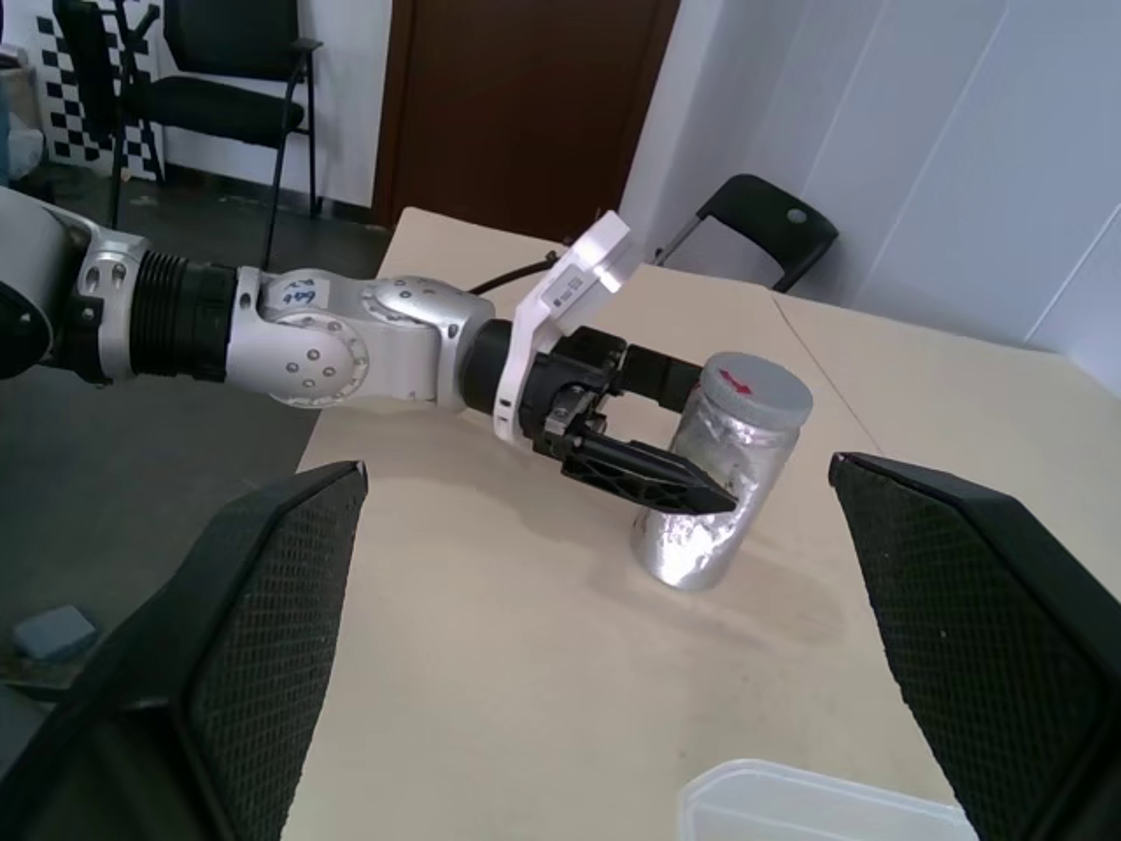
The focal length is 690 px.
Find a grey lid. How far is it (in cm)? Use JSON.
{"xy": [748, 386], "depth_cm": 28.9}
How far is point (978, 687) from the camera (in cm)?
6.9
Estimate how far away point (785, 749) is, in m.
0.285
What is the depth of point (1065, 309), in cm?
83.4
